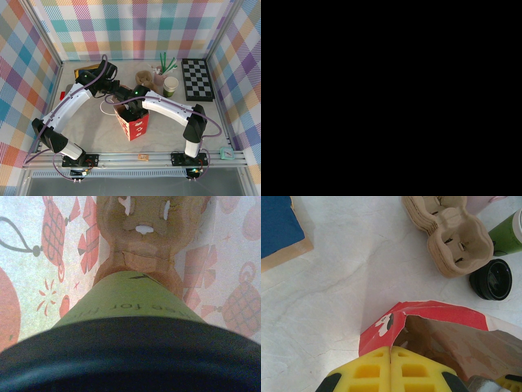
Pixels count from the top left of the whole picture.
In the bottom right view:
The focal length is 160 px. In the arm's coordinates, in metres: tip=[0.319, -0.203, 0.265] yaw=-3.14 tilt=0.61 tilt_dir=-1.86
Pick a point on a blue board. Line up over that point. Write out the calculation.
Blue board: pixel (277, 220)
Spot straight below the gripper: (366, 326)
Error right in the picture ≈ -0.160 m
Error up in the picture ≈ 0.186 m
Picture right, in the arm's axes = (cos(yaw), sin(yaw)) = (cos(-3.14), sin(-3.14)) = (-1.000, -0.002)
Picture up, in the arm's axes = (-sin(yaw), cos(yaw)) = (0.002, -1.000)
Move = error right · picture right + error up · picture up = -0.160 · (-1.000, -0.002) + 0.186 · (0.002, -1.000) = (0.160, -0.186) m
Goal = tip + move = (0.319, -0.203) + (0.160, -0.186) = (0.479, -0.389) m
Length of the move = √(0.160² + (-0.186)²) = 0.245 m
Lined up before moving (within 0.02 m)? 0.245 ≥ 0.02, so no
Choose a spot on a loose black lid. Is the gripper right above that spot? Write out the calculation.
Loose black lid: pixel (491, 279)
Spot straight below the gripper: (366, 326)
Error right in the picture ≈ 0.279 m
Error up in the picture ≈ 0.101 m
Picture right, in the arm's axes = (cos(yaw), sin(yaw)) = (cos(-3.14), sin(-3.14)) = (-1.000, -0.002)
Picture up, in the arm's axes = (-sin(yaw), cos(yaw)) = (0.002, -1.000)
Move = error right · picture right + error up · picture up = 0.279 · (-1.000, -0.002) + 0.101 · (0.002, -1.000) = (-0.279, -0.102) m
Goal = tip + move = (0.319, -0.203) + (-0.279, -0.102) = (0.040, -0.305) m
Length of the move = √((-0.279)² + (-0.102)²) = 0.297 m
Lined up (within 0.02 m)? 0.297 ≥ 0.02, so no
